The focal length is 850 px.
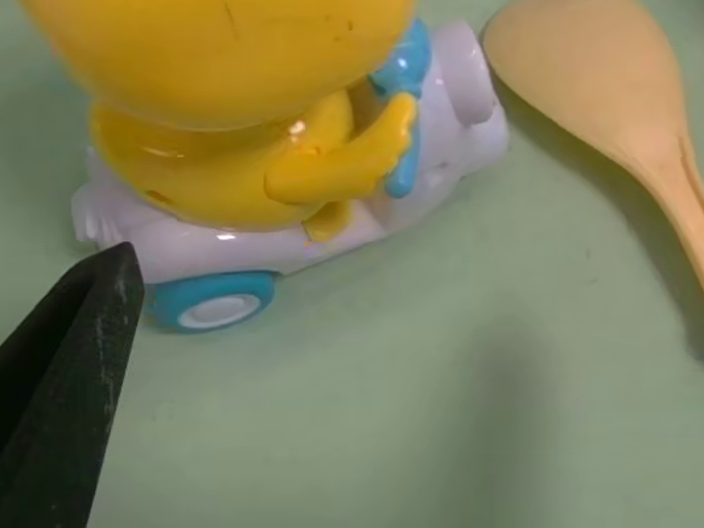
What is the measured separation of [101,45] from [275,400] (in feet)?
0.320

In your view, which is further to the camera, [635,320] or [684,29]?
[684,29]

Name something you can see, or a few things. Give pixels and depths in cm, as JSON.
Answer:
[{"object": "yellow duck toy", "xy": [229, 42], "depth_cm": 10.6}, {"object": "spoon", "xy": [639, 97], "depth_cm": 19.4}]

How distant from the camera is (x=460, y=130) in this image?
0.172 metres

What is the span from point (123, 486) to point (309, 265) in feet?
0.201

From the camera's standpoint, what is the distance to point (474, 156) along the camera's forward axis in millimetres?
179

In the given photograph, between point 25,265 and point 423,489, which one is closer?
point 423,489

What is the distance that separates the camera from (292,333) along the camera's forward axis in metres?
0.190

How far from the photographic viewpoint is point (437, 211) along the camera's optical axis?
198mm

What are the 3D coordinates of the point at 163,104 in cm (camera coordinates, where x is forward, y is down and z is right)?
(11.5, -2.1, -2.5)

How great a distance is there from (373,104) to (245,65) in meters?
0.047

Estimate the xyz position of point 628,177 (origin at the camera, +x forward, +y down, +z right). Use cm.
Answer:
(19.9, -2.0, 6.5)

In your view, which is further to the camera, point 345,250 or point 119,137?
point 345,250

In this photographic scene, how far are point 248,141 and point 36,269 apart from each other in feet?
0.261

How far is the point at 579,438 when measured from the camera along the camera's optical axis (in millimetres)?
179

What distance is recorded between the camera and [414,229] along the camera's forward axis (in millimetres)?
197

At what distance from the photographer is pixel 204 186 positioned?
0.497ft

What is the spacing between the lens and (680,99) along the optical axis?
0.641 ft
